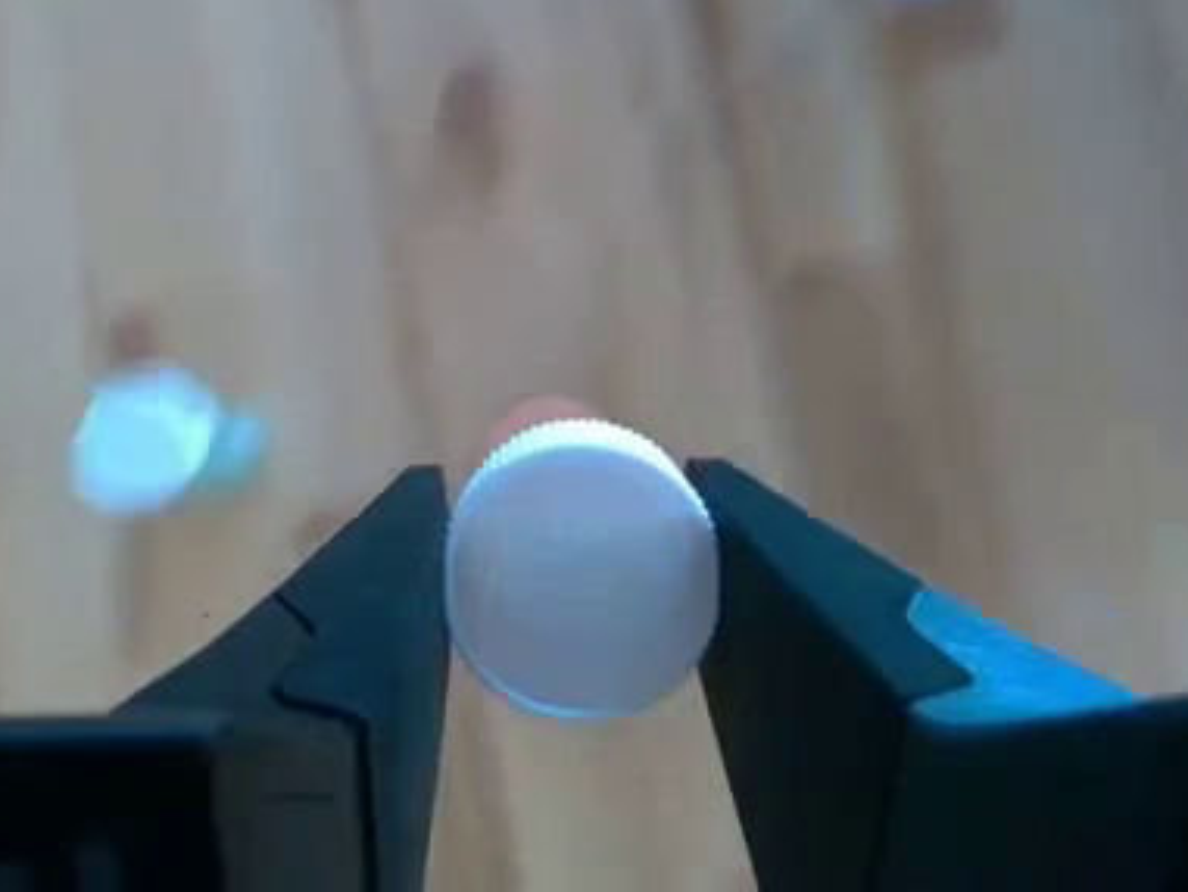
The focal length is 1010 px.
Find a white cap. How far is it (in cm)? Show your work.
Pixel: (578, 550)
Edges: (583, 419), (583, 715)
Size in pixels = 715 - 419 = 296 px
Real size ≈ 2.7 cm
Distance = focal length * real size / size in pixels = 1010 * 2.7 / 296 = 9.2 cm
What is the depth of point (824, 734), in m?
0.07
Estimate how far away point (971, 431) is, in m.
0.26
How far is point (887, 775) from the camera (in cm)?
6.2
